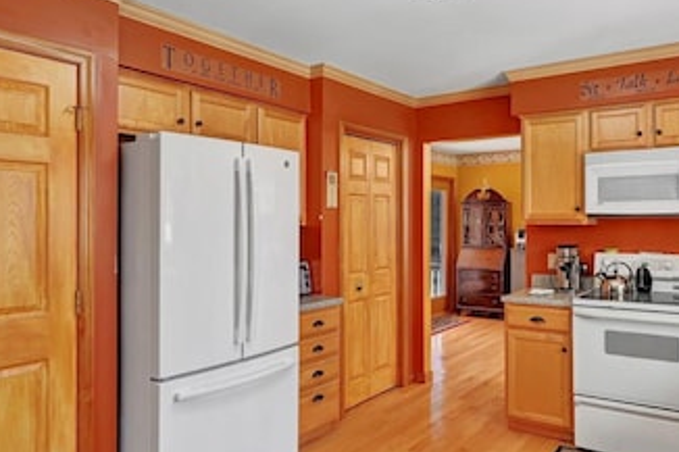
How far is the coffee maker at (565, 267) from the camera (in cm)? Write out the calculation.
Edge pixels: (566, 244), (569, 289)
True size ≈ 31.4 cm
Size in pixels = sqrt((569 - 566)^2 + (289 - 244)^2) = 45 px
Focal length ≈ 540 px
Distance from the camera = focal length * true size / size in pixels = 540 * 31.4 / 45 = 376.8 cm
